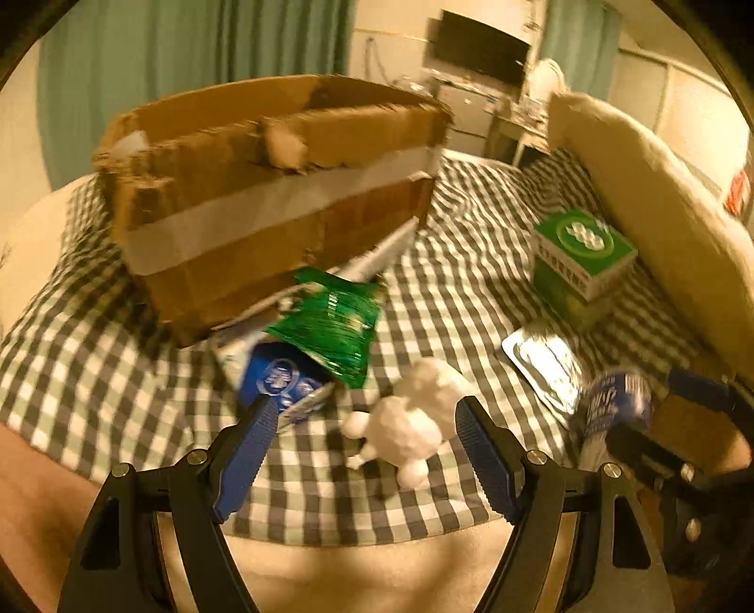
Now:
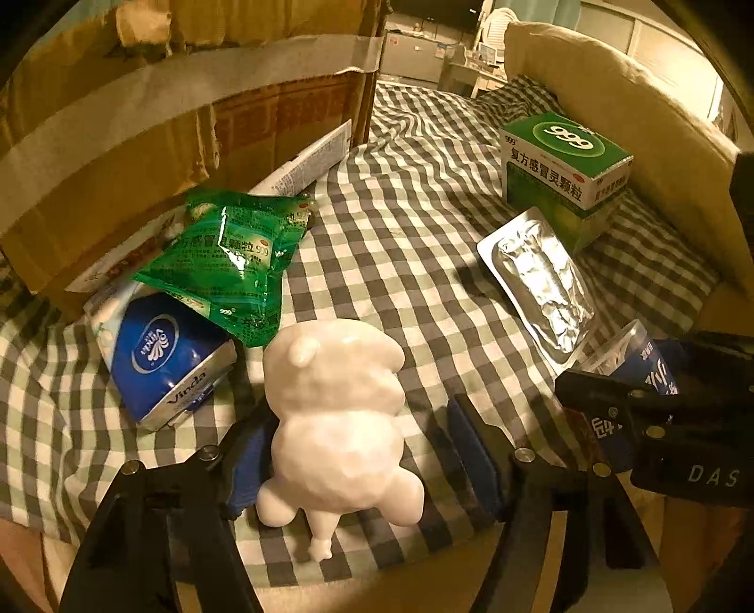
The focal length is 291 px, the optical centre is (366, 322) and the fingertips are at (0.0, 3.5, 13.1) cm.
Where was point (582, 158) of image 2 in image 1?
[592, 259]
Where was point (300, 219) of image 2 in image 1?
[379, 300]
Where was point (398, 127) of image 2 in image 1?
[451, 212]
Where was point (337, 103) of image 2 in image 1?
[407, 200]
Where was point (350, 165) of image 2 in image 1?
[412, 249]
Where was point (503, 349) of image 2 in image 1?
[512, 404]
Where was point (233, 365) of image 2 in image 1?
[329, 398]
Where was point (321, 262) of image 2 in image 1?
[390, 333]
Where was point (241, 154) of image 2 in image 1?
[336, 241]
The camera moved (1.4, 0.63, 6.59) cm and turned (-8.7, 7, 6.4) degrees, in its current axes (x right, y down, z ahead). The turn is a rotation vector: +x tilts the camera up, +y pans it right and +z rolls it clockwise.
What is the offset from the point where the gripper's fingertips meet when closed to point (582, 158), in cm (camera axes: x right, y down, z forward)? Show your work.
In image 1: (592, 259)
Lens distortion: too large to triangulate
Depth by eye: about 13.0 cm
Right of the camera: about 14.4 cm
Down from the camera: about -10.9 cm
From the fingertips = (right, down, depth) - fingertips = (14.4, -10.9, 13.0) - (0.0, 3.5, 13.1) = (14.4, -14.4, -0.1) cm
Would the fingertips close on that exact spot? no
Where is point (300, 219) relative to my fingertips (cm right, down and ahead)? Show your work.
In image 1: (379, 300)
Lens distortion: too large to triangulate
Depth by eye: about 14.1 cm
Right of the camera: about -3.4 cm
Down from the camera: about -5.3 cm
From the fingertips = (right, down, depth) - fingertips = (-3.4, -5.3, 14.1) - (0.0, 3.5, 13.1) = (-3.4, -8.8, 1.0) cm
Would the fingertips close on that exact spot? no
